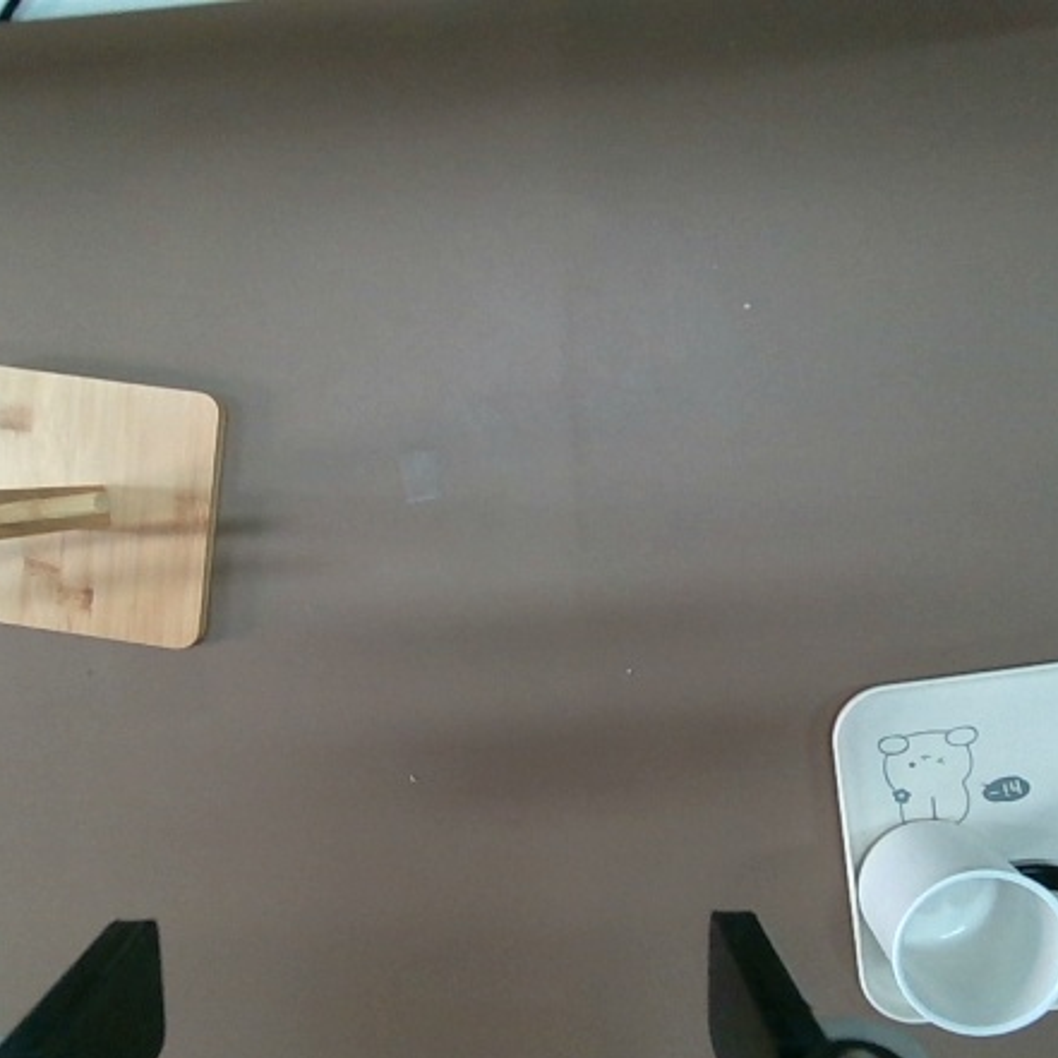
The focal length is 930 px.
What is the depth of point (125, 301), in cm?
56.8
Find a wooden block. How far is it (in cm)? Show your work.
Location: (41, 430)
Opposite edges: (71, 632), (102, 380)
Apparent span = sqrt((102 - 71)^2 + (632 - 380)^2) = 254 px
Real span ≈ 16.0 cm
Depth = focal length * real span / apparent span = 930 * 16.0 / 254 = 58.6 cm
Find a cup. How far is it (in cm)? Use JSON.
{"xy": [975, 929], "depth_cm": 57.5}
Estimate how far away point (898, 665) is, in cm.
56.0
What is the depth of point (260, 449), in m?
0.573
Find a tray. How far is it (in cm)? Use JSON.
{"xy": [1054, 756], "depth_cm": 55.9}
